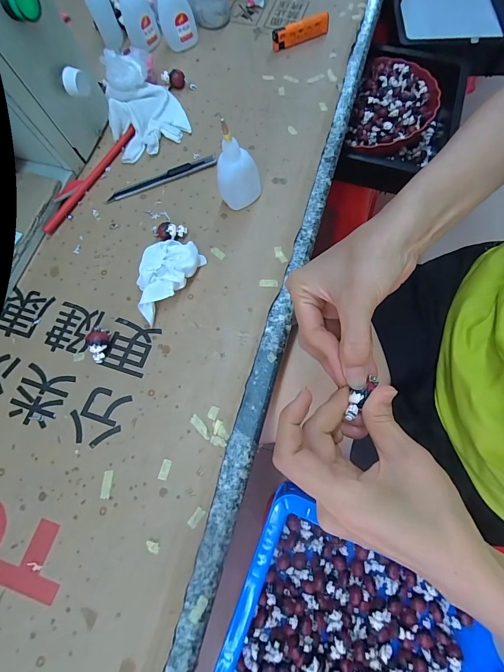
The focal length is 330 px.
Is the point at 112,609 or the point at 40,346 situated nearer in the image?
the point at 112,609

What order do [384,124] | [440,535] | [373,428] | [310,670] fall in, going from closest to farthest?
[440,535], [373,428], [310,670], [384,124]

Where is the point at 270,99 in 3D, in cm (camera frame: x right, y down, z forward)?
(2.4, -30.7, 39.3)

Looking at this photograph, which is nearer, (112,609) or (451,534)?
(451,534)

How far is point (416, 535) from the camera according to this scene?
0.172 metres

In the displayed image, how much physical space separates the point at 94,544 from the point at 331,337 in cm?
25.4

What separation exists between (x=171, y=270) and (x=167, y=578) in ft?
0.829

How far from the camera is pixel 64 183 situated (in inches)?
15.16

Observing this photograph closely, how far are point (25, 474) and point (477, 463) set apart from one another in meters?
0.434

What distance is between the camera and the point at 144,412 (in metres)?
0.313

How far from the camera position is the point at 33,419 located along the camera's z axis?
0.323m

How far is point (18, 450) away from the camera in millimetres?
317

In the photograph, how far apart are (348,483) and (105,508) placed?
0.722ft

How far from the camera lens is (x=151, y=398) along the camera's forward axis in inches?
12.43

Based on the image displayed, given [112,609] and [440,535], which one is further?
[112,609]

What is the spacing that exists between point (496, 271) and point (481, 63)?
622 millimetres

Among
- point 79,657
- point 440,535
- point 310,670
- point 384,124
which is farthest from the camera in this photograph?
point 384,124

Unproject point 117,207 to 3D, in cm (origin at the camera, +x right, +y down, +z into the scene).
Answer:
(-15.4, -15.0, 37.6)

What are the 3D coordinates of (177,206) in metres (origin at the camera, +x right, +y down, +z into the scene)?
(-0.085, -0.149, 0.368)

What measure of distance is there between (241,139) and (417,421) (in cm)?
40.7

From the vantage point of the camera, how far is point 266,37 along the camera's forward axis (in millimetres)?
433

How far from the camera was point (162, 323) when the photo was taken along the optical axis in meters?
0.333

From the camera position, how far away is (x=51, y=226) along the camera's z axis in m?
0.371
